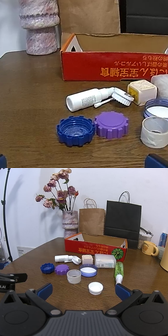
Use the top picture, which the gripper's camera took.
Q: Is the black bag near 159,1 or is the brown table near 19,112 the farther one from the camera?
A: black bag
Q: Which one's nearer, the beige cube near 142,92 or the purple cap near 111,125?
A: purple cap
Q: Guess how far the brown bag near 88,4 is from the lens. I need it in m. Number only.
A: 0.682
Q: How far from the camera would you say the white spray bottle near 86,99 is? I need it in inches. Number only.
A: 14.9
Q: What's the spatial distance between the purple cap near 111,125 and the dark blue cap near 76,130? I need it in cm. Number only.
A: 5.3
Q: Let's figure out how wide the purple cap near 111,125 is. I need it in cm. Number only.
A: 4.9
